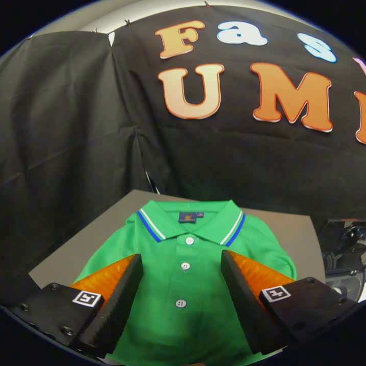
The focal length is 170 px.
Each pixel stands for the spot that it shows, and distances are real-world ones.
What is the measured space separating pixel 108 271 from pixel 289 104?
0.852 metres

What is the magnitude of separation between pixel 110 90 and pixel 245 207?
3.736ft

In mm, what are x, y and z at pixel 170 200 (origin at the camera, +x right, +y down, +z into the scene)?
(-27, 44, 372)

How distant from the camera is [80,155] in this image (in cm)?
72.9

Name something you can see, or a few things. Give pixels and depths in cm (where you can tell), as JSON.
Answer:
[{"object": "washing machine", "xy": [351, 249]}, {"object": "green polo shirt", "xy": [183, 285], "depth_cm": 12.8}, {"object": "grey table", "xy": [89, 239], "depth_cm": 23.7}]

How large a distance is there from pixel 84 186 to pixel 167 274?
820 mm

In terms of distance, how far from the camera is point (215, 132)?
80.8cm

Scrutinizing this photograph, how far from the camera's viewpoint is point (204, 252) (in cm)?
17.2

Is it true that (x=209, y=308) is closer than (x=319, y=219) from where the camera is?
Yes

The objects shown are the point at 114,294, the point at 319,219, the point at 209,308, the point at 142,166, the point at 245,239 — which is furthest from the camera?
the point at 142,166

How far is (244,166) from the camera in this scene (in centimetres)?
82.2

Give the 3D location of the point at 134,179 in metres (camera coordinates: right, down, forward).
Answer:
(-0.323, -0.031, 1.078)

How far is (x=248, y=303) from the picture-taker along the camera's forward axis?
0.062m

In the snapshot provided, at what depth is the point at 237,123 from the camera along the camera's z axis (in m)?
0.728

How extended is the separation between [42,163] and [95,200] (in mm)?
398

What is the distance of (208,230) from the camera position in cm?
20.6

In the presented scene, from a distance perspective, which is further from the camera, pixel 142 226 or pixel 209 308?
pixel 142 226

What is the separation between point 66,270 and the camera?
167mm
